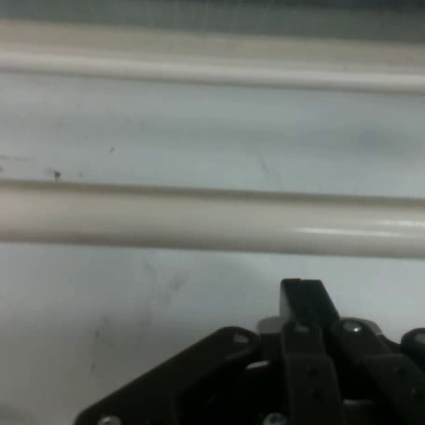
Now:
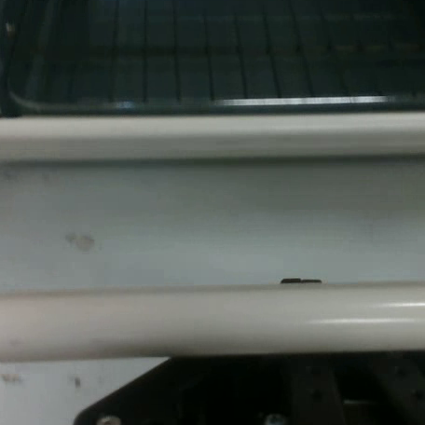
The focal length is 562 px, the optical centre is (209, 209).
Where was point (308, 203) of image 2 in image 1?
[304, 32]
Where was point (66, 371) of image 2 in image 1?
[45, 162]
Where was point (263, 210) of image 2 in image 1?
[257, 34]
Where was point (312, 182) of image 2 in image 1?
[312, 12]
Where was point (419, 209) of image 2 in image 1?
[419, 44]
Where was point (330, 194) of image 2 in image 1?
[329, 24]
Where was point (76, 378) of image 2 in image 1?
[55, 169]
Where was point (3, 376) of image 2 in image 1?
out of view
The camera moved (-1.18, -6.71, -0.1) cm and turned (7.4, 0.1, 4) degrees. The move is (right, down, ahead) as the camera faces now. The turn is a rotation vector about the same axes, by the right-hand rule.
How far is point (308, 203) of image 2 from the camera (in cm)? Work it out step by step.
In image 1: (304, 32)
Lens distortion: small
Without the rotation = (304, 32) rotated by (-7.4, -0.1, -4) degrees = (290, 103)
Disparity in y = 103 - 203 = -100 px
Pixels from centre = 103 - 209 = -106 px
Depth = (focal length * move down - pixels from centre * move ahead) / disparity = (562 * (-6.71) - (-106) * (-0.1)) / (-100) = (-3771.02 - 10.6) / (-100) = -3781.62 / (-100) = 37.8 cm
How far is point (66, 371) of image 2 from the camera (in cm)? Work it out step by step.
In image 1: (45, 162)
Lens distortion: small
Without the rotation = (45, 162) rotated by (-7.4, -0.1, -4) degrees = (44, 246)
Disparity in y = 246 - 371 = -125 px
Pixels from centre = 246 - 209 = 37 px
Depth = (focal length * move down - pixels from centre * move ahead) / disparity = (562 * (-6.71) - 37 * (-0.1)) / (-125) = (-3771.02 - (-3.7)) / (-125) = -3767.32 / (-125) = 30.1 cm
